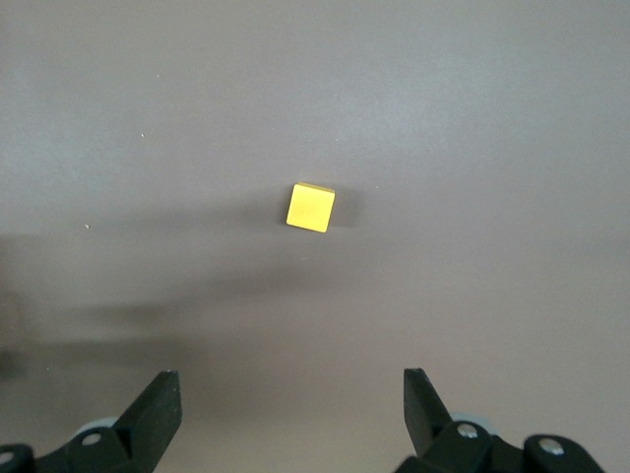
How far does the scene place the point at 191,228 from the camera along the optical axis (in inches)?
20.63

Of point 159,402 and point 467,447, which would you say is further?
point 159,402

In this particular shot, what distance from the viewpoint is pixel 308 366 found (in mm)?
558

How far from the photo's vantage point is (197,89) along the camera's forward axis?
0.488 meters

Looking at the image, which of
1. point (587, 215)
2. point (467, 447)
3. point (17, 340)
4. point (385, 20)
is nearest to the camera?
point (467, 447)

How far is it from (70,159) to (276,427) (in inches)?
19.11

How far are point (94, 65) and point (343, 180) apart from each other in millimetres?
354

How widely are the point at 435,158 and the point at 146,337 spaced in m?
0.481

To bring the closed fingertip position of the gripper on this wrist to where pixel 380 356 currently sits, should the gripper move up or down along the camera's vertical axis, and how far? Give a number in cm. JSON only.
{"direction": "down", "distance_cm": 11.1}

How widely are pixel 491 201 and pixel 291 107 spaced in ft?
0.946

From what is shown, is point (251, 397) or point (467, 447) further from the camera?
point (251, 397)

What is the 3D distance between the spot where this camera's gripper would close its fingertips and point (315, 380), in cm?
42.6

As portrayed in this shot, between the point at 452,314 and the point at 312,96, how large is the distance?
0.352 m

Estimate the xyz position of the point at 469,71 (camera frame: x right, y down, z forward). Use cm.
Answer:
(18.8, -20.7, 47.0)

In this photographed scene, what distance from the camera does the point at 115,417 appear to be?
0.587 metres

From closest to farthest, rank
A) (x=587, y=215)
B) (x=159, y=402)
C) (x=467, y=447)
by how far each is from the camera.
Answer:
1. (x=467, y=447)
2. (x=159, y=402)
3. (x=587, y=215)

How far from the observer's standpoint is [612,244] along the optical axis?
1.656 ft

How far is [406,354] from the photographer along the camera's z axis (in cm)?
54.8

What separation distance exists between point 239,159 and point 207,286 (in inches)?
7.25

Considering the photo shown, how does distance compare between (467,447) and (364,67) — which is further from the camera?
(364,67)

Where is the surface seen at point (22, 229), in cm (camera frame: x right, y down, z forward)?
(-41.8, -1.3, 53.4)

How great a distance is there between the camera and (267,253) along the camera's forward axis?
20.75 inches

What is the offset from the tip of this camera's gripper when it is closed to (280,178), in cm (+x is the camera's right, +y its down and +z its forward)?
(-3.9, -13.8, 34.2)

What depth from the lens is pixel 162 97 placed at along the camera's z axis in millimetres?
491

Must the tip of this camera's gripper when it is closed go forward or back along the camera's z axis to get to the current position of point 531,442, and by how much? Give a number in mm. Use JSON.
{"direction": "back", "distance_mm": 66}

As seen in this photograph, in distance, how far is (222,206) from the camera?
516 millimetres

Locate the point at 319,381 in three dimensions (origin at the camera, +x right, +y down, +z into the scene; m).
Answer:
(0.003, 0.212, 0.562)
